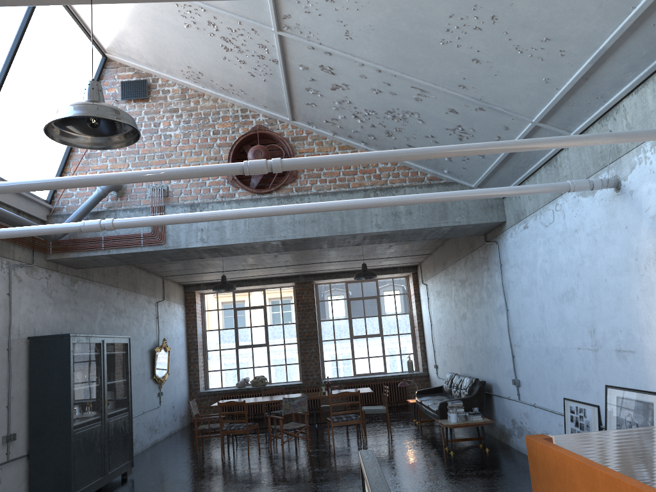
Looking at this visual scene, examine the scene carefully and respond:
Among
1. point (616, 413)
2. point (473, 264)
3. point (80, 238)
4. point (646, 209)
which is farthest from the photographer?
point (473, 264)

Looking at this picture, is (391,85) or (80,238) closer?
(391,85)

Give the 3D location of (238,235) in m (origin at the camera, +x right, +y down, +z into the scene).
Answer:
(-1.32, -0.16, 8.37)

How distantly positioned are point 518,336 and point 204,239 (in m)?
4.82

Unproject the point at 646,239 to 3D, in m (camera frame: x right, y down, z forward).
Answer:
(2.72, -0.05, 4.87)

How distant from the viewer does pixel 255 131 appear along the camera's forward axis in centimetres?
871

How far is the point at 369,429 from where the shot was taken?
475 inches

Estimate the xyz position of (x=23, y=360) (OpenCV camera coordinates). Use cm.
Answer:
(-402, 152, 750)

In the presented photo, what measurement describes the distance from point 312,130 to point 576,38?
4697 millimetres

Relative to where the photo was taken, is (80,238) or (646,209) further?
(80,238)

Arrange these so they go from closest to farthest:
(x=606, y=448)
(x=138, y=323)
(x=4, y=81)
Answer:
(x=606, y=448), (x=4, y=81), (x=138, y=323)

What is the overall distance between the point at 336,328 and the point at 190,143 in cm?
969

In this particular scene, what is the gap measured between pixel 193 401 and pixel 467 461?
5.65 meters

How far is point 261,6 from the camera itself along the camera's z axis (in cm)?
582

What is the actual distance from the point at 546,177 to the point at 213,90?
497cm

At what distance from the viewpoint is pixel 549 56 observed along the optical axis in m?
4.87

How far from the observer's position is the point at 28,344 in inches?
302

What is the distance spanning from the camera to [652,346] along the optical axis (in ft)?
16.1

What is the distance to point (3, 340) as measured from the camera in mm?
7083

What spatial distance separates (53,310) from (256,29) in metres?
5.16

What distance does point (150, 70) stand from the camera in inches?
345

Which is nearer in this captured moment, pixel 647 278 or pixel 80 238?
pixel 647 278

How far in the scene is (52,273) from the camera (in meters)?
8.53
